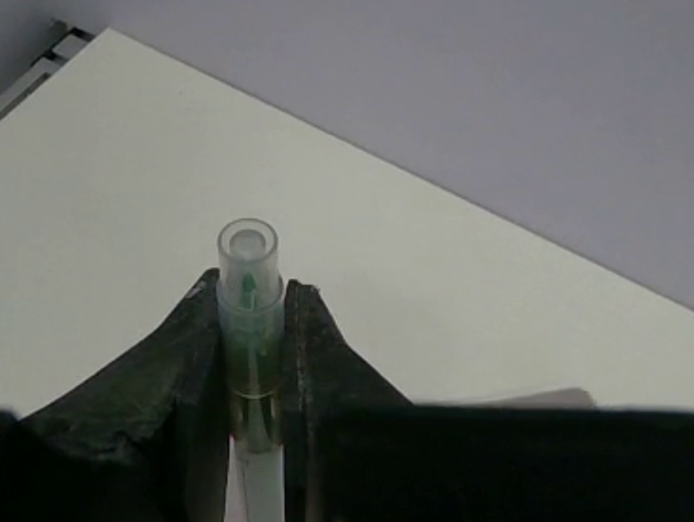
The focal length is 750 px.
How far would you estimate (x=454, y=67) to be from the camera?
394 mm

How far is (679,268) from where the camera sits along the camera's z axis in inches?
16.80

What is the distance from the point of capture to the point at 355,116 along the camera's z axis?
458 mm

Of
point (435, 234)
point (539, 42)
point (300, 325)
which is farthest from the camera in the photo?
point (435, 234)

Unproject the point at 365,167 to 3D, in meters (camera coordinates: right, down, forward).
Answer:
(0.011, -0.059, 0.468)

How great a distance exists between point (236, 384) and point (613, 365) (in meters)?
0.330

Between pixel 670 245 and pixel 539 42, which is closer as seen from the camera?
pixel 539 42

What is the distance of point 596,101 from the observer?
0.369m

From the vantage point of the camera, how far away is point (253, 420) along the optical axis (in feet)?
0.453

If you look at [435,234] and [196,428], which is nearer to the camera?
[196,428]

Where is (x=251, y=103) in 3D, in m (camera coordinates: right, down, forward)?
(-0.064, -0.104, 0.486)

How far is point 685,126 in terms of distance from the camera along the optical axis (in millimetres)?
356

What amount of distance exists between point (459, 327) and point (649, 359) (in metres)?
0.105

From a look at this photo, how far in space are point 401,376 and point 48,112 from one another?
27.5 centimetres

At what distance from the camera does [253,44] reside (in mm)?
452

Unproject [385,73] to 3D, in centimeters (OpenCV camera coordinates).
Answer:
(2.2, -10.6, 41.9)

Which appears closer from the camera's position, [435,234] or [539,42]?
[539,42]

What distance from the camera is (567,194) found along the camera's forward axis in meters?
0.424

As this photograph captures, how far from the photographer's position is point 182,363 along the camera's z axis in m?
0.098

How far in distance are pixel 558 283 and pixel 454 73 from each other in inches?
5.42

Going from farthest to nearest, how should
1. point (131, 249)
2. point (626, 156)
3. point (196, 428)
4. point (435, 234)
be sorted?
point (435, 234), point (131, 249), point (626, 156), point (196, 428)

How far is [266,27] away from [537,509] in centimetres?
43.3
